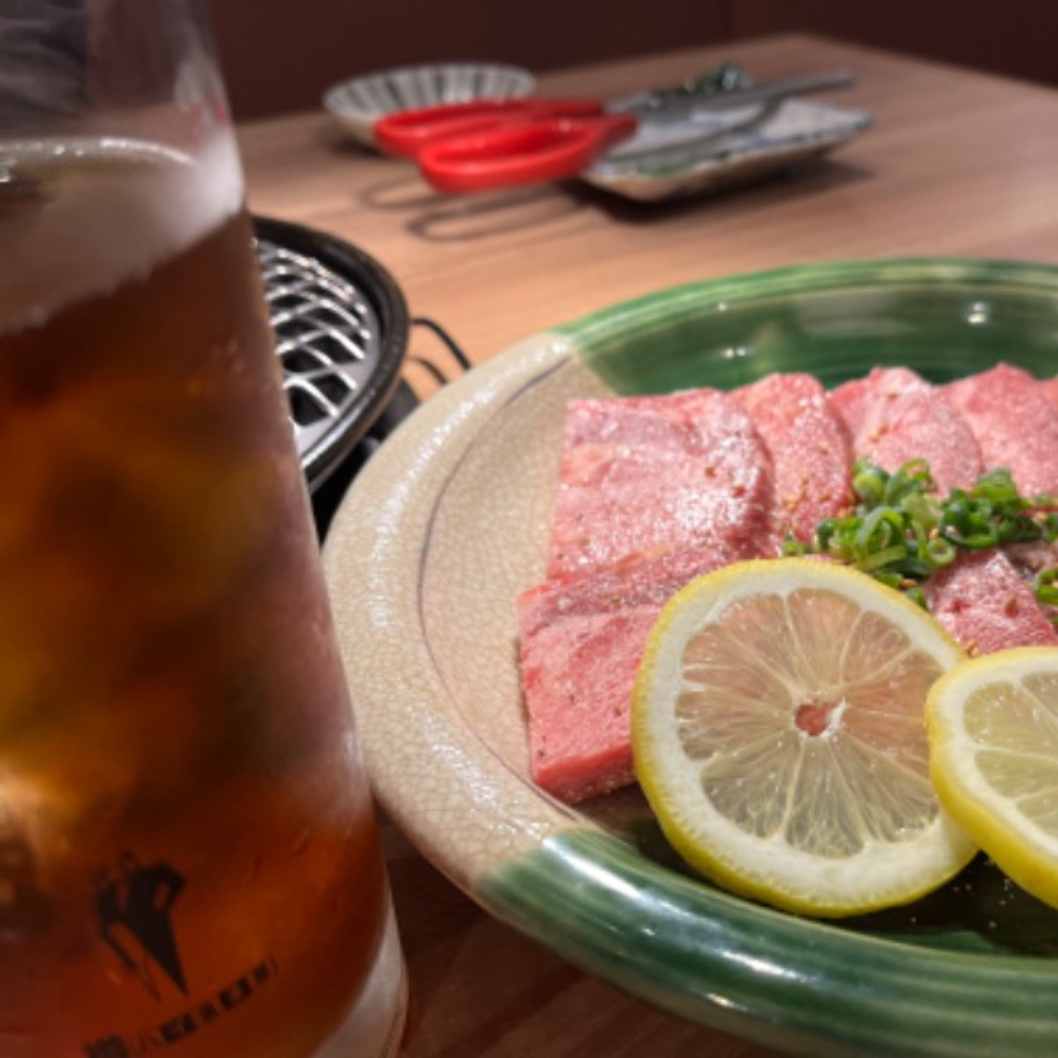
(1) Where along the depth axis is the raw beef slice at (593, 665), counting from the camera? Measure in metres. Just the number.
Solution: 0.329
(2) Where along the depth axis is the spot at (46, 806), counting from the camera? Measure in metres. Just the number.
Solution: 0.232
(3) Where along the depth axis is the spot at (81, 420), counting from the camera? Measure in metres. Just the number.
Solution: 0.223
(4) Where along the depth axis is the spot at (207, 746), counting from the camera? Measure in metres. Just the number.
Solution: 0.238
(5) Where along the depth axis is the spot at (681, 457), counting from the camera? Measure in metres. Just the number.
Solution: 0.387
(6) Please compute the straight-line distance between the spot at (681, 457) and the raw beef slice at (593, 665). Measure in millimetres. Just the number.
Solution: 69
